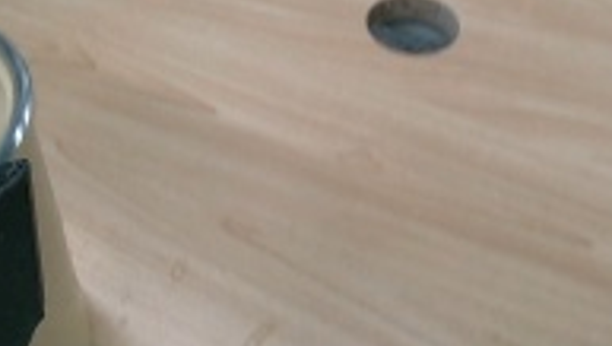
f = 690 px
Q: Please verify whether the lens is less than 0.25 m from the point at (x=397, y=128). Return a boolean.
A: False
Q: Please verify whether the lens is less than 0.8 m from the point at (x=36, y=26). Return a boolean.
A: True
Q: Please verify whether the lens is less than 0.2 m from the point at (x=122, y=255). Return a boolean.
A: False
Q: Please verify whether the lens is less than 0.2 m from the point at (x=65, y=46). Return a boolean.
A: False
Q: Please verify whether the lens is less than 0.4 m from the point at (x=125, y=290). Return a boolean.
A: True
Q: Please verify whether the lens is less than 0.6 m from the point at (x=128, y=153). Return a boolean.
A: True
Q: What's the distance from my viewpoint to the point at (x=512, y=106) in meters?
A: 0.338 m
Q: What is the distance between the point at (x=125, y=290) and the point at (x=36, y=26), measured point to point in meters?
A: 0.173 m
